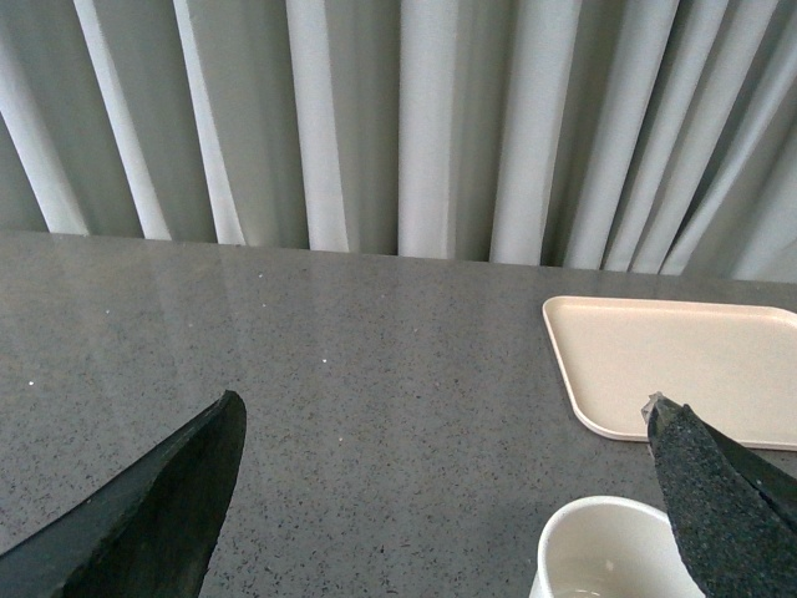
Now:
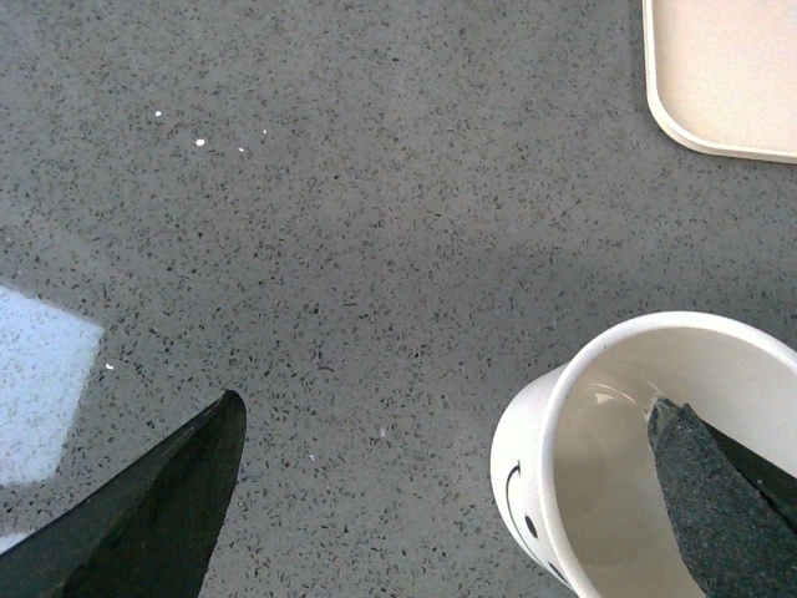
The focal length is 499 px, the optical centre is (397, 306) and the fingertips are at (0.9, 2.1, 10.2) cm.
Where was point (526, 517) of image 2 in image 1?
out of view
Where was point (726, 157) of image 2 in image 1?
[633, 441]
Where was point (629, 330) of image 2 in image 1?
[577, 508]
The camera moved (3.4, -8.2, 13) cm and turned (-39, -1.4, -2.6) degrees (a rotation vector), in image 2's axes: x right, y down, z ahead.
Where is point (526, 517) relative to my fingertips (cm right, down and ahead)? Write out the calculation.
In image 1: out of view, so can't triangulate
Estimated depth ≈ 15.1 cm
Right of the camera = (x - centre x) * depth / focal length = (526 - 397) * 15.1 / 499 = 3.9 cm
Down from the camera = (y - centre y) * depth / focal length = (517 - 306) * 15.1 / 499 = 6.4 cm
Offset = (right, down, depth) - fingertips = (3.9, 6.4, 15.1) - (0.9, 2.1, 10.2) = (3.0, 4.3, 4.9) cm
Between the fingers? no
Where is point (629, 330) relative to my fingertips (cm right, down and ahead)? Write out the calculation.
In image 1: (577, 508)
Lens distortion: small
With the camera's turn undone = (577, 508) rotated by (39, 1.4, 2.6) degrees = (583, 162)
Disparity in y = 162 - 330 = -168 px
Pixels from centre = 162 - 306 = -144 px
Depth = (focal length * move down - pixels from centre * move ahead) / disparity = (499 * (-8.2) - (-144) * 13) / (-168) = (-4091.8 - (-1872)) / (-168) = -2219.8 / (-168) = 13.2 cm
Right of the camera = (x - centre x) * depth / focal length = (629 - 397) * 13.2 / 499 = 6.1 cm
Down from the camera = (y - centre y) * depth / focal length = (330 - 306) * 13.2 / 499 = 0.6 cm
Offset = (right, down, depth) - fingertips = (6.1, 0.6, 13.2) - (0.9, 2.1, 10.2) = (5.2, -1.5, 3.0) cm
Between the fingers? no
